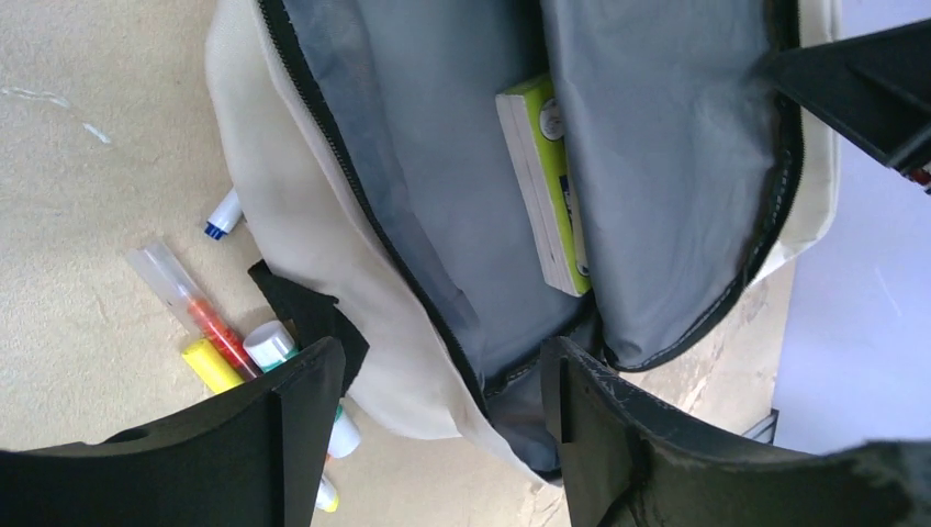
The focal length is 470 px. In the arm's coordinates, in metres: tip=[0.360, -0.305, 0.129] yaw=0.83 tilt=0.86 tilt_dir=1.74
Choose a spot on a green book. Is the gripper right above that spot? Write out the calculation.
Green book: at (528, 110)
Going straight down, the gripper lands at: (361, 302)
Error right in the picture ≈ 0.099 m
Error up in the picture ≈ 0.088 m
Picture right, in the arm's axes = (cos(yaw), sin(yaw)) = (cos(0.83), sin(0.83)) = (0.675, 0.738)
Picture up, in the arm's axes = (-sin(yaw), cos(yaw)) = (-0.738, 0.675)
Move = error right × picture right + error up × picture up = 0.099 × (0.675, 0.738) + 0.088 × (-0.738, 0.675) = (0.002, 0.132) m
Target = tip + move = (0.360, -0.305) + (0.002, 0.132) = (0.362, -0.173) m
Length of the move = √(0.002² + 0.132²) = 0.132 m
Lined up (within 0.02 m)? 0.132 ≥ 0.02, so no
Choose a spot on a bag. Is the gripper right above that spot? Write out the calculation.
Bag: at (354, 82)
Going straight down, the gripper lands at: (361, 302)
Error right in the picture ≈ -0.002 m
Error up in the picture ≈ 0.088 m
Picture right, in the arm's axes = (cos(yaw), sin(yaw)) = (cos(0.83), sin(0.83)) = (0.675, 0.738)
Picture up, in the arm's axes = (-sin(yaw), cos(yaw)) = (-0.738, 0.675)
Move = error right × picture right + error up × picture up = -0.002 × (0.675, 0.738) + 0.088 × (-0.738, 0.675) = (-0.066, 0.058) m
Target = tip + move = (0.360, -0.305) + (-0.066, 0.058) = (0.294, -0.247) m
Length of the move = √((-0.066)² + 0.058²) = 0.088 m
Lined up (within 0.02 m)? 0.088 ≥ 0.02, so no
